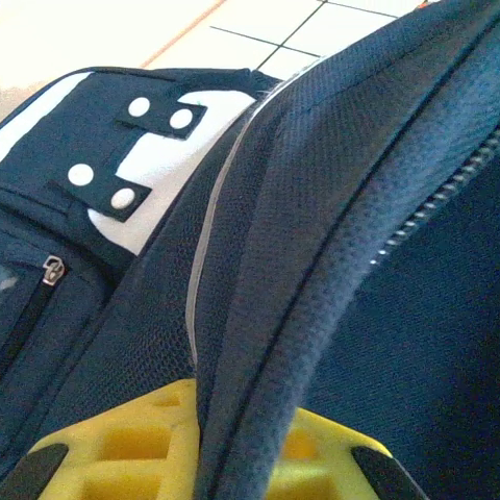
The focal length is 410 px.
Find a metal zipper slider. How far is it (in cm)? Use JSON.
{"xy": [53, 265], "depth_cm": 22.3}
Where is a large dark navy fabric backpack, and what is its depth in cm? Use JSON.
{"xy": [333, 266], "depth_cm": 5.8}
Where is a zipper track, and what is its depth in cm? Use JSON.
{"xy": [475, 164], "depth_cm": 6.2}
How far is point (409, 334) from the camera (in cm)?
16.8
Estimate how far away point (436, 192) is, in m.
0.06
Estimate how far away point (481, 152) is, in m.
0.06
